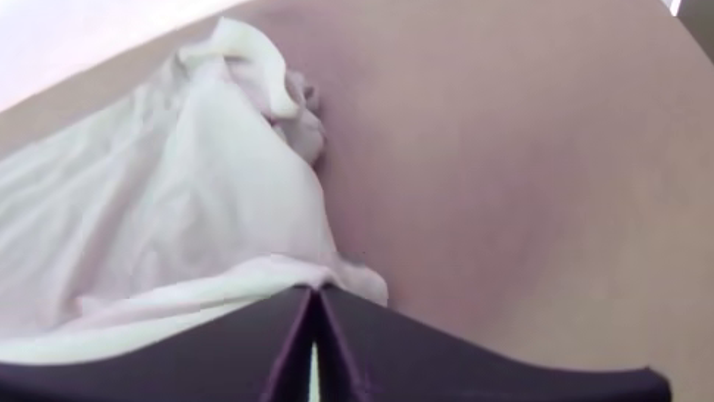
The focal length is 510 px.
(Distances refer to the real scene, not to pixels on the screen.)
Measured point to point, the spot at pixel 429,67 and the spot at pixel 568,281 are 7.2 in apart.
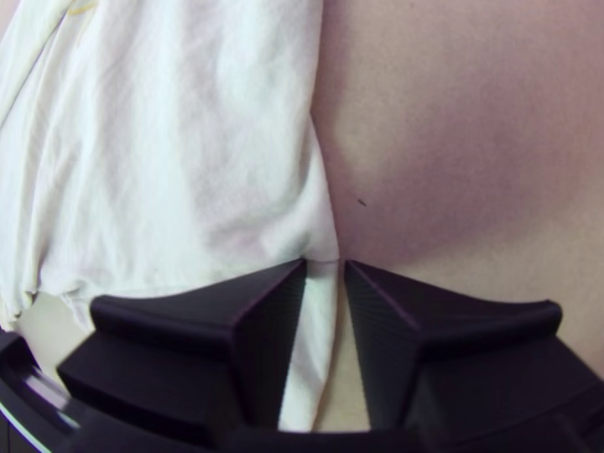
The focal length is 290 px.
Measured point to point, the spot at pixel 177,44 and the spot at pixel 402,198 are 4.7 in apart.
